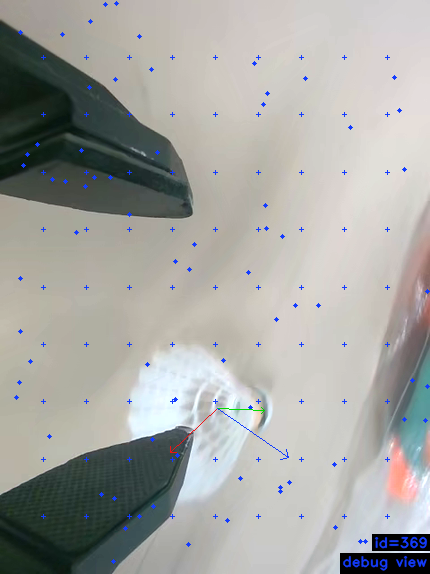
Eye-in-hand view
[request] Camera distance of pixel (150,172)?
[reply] Somewhere near 6.9 centimeters.
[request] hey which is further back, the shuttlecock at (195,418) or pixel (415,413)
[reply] Pixel (415,413) is further away.
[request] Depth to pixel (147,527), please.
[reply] About 6.8 centimeters from the camera.
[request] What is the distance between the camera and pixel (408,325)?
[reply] Looks like 28.5 centimeters.
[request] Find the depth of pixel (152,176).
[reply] About 7.0 centimeters.
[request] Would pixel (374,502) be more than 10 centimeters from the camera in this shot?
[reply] Yes.
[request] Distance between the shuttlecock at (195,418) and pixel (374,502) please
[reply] I get 21.8 centimeters.
